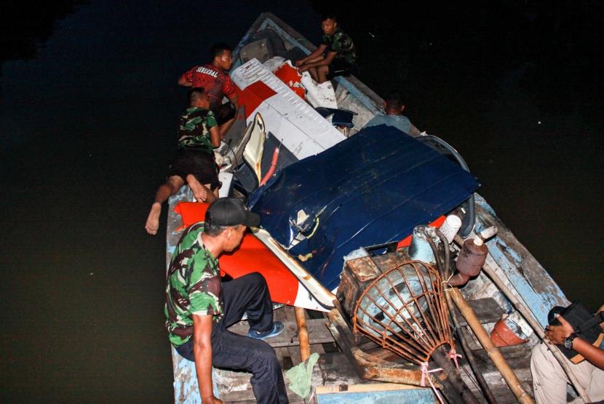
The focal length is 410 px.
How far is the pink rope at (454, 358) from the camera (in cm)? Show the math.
Opposite edges: (446, 353), (459, 369)
Actual size ≈ 12.1 cm
Apparent size = √((459 - 446)² + (369 - 353)²) = 21 px
Distance = focal length · actual size / apparent size = 410 · 12.1 / 21 = 236.2 cm
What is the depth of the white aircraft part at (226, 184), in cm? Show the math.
Opposite edges: (226, 171), (222, 197)
Actual size ≈ 30.4 cm
Apparent size = √((226 - 222)² + (197 - 171)²) = 26 px
Distance = focal length · actual size / apparent size = 410 · 30.4 / 26 = 479.4 cm
